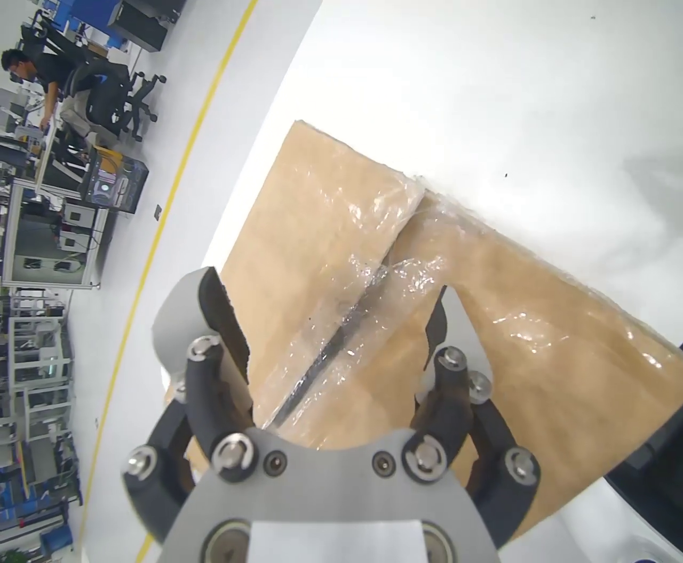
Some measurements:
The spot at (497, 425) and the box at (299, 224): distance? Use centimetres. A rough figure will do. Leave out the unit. 15
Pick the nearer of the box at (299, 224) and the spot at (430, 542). spot at (430, 542)
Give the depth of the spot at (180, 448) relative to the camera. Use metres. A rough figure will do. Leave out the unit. 0.08
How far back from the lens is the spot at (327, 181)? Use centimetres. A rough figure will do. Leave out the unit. 16
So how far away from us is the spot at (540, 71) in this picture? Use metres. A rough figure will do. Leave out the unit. 0.23
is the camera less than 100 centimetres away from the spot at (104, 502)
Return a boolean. False
